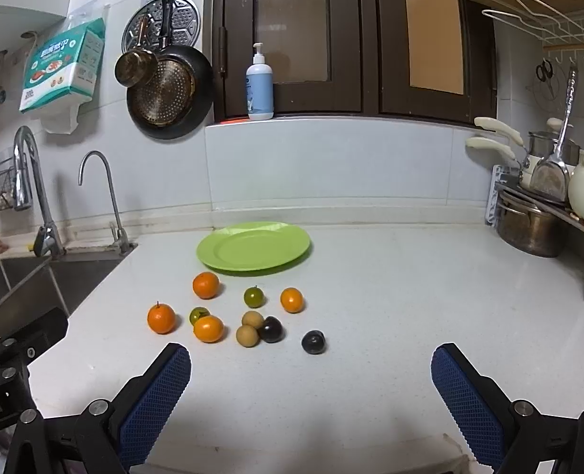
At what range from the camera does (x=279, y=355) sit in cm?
30.9

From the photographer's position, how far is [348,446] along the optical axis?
0.197m

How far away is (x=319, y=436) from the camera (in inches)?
8.27

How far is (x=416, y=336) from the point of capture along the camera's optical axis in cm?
32.1

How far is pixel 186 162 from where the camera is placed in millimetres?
647

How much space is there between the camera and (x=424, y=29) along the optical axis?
0.562m

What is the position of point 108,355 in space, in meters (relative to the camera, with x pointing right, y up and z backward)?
(-0.240, -0.147, -0.301)

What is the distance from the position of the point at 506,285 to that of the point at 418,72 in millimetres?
550

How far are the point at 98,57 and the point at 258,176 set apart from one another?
54.4 centimetres

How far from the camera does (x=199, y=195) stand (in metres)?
0.678

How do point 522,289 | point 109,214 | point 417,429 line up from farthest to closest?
point 109,214, point 522,289, point 417,429

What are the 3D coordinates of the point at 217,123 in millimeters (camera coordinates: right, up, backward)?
(-178, 269, -641)

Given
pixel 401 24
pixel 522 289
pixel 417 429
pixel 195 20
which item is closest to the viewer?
pixel 417 429

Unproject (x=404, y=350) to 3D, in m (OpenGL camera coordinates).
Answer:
(0.129, -0.130, -0.301)

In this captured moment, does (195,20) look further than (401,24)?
No

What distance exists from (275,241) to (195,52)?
45.7 cm

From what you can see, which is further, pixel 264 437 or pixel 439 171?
pixel 439 171

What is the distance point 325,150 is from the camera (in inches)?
24.91

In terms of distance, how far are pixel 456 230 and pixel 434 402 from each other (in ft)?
1.661

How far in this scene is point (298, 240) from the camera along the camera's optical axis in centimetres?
56.6

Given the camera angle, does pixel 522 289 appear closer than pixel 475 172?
Yes

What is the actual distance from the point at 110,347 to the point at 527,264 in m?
0.746

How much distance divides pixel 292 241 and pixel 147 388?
1.636 feet
